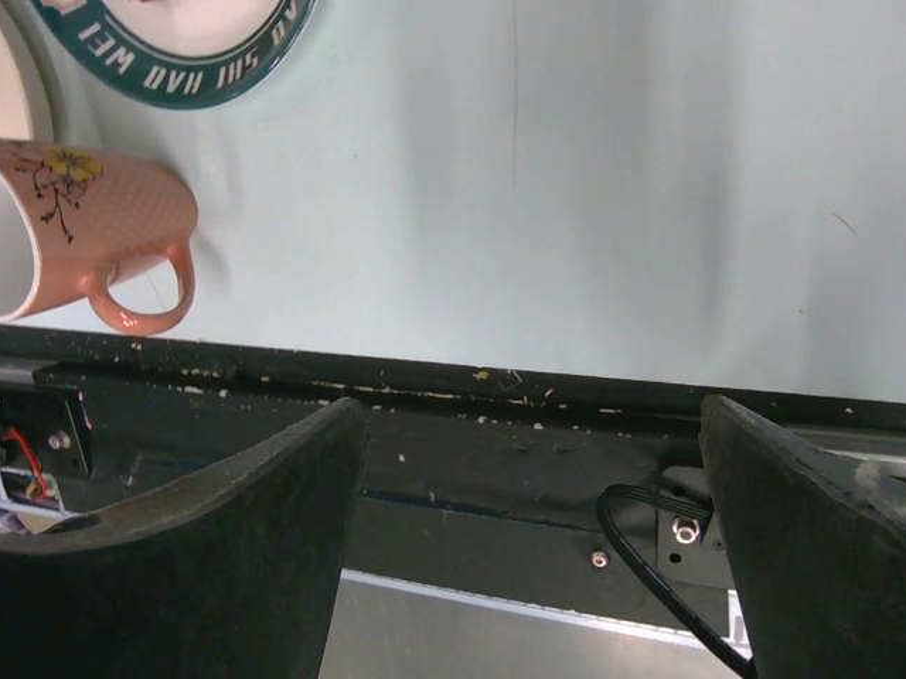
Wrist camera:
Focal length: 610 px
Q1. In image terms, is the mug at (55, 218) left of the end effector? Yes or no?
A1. yes

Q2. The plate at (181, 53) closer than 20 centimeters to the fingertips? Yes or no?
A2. no

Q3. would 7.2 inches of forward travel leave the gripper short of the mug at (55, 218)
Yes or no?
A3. no

